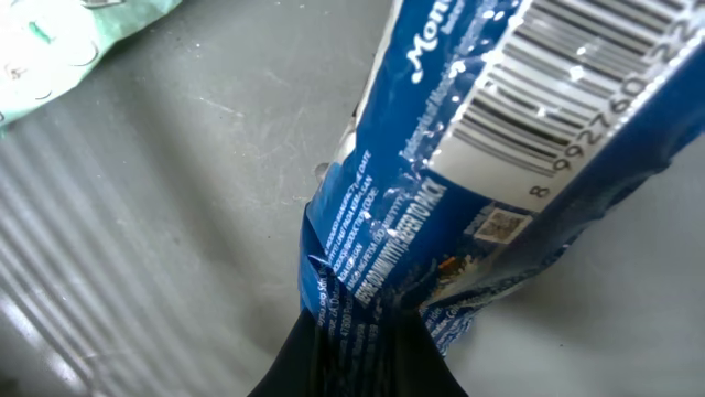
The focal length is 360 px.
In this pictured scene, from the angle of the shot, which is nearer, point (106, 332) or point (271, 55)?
point (271, 55)

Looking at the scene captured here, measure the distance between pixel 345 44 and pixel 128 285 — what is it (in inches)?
4.79

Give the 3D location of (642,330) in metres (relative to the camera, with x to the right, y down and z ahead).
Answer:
(0.077, 0.035, 0.094)

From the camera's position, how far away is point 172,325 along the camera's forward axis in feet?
0.462

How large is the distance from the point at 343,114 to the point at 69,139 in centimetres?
9.1

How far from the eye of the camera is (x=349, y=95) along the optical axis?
0.288 feet

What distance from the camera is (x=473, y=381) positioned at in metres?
0.115

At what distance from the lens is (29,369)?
0.168 meters

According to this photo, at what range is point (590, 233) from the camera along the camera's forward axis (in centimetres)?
8.8

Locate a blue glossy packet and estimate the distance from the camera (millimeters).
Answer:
(375, 253), 64 millimeters

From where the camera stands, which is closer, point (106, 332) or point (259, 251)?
point (259, 251)

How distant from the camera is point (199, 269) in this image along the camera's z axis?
124 mm

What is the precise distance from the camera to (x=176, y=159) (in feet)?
0.351

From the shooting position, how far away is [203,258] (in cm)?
12.1

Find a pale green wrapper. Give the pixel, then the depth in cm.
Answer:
(66, 44), 6.6 cm

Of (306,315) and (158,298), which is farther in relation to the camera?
(158,298)

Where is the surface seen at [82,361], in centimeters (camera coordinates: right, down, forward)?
(-12.9, 7.6, 16.7)

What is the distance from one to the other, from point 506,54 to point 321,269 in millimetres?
50

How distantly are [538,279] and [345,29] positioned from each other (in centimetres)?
8.1
